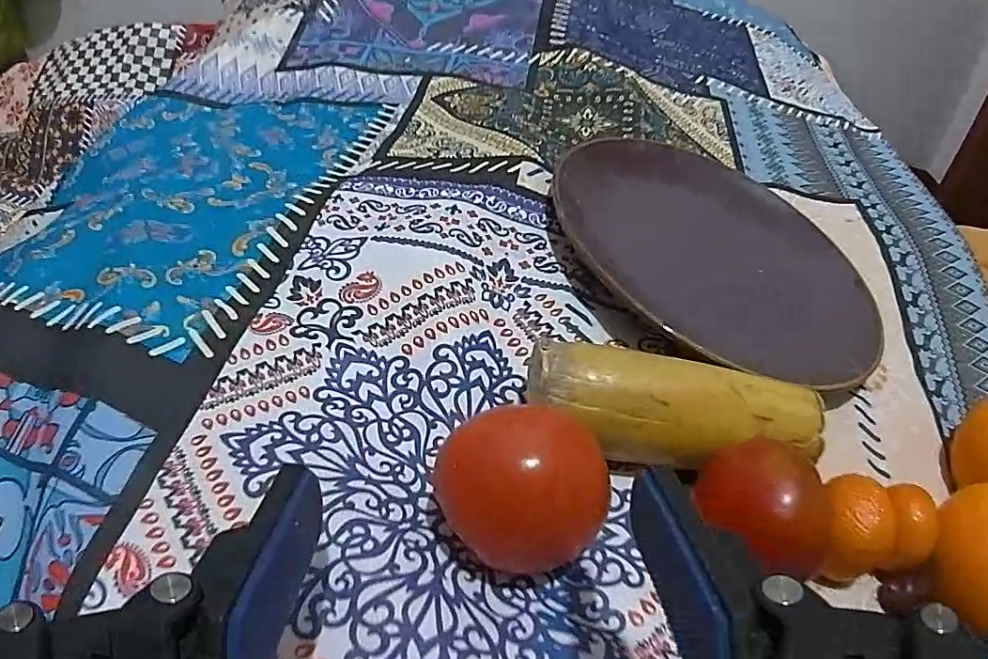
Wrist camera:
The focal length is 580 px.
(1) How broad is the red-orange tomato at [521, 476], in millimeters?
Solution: 43 mm
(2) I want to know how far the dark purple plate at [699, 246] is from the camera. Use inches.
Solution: 11.3 in
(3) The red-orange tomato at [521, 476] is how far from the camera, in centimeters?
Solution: 13.7 cm
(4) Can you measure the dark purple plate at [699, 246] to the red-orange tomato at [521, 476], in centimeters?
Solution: 19.9 cm
